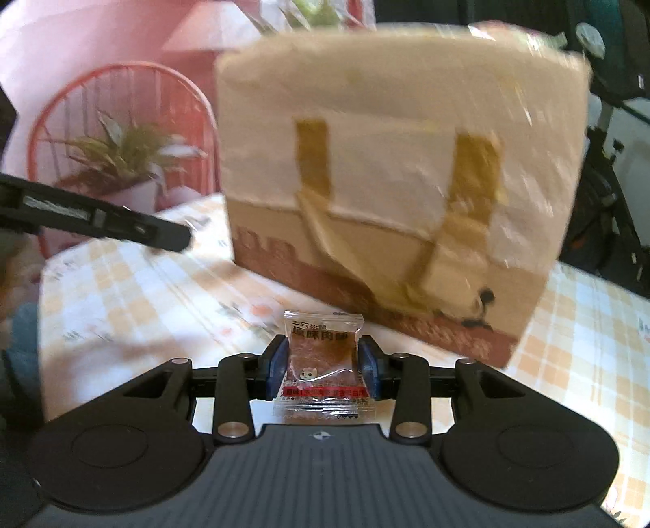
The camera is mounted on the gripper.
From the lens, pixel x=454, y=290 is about 18 centimeters away.
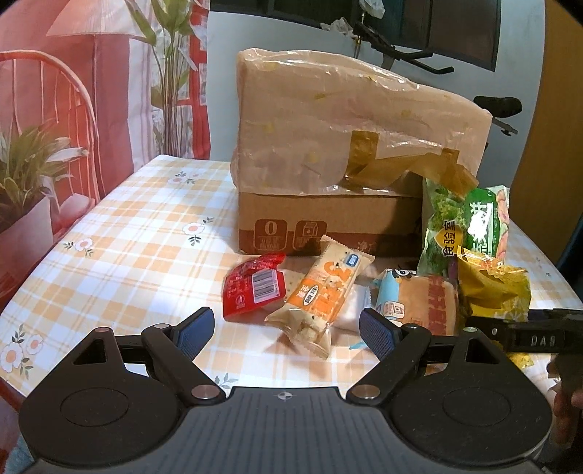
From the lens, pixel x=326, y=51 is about 129 centimeters away.
